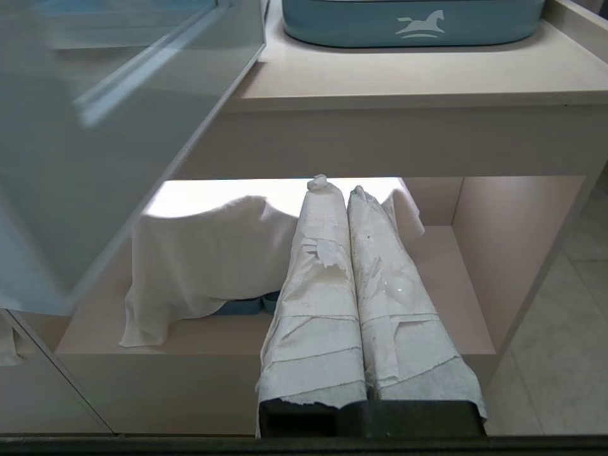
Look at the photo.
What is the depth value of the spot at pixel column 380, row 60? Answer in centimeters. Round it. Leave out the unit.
47
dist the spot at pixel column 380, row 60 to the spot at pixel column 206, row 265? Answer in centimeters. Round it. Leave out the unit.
44
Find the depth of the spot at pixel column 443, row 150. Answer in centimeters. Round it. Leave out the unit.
45
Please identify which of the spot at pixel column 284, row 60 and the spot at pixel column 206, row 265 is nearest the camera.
spot at pixel column 284, row 60
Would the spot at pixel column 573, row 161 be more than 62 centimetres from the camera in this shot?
No
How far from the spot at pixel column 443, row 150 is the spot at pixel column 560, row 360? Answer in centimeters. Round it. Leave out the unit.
102
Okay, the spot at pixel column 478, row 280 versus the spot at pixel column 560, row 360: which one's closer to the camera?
spot at pixel column 478, row 280
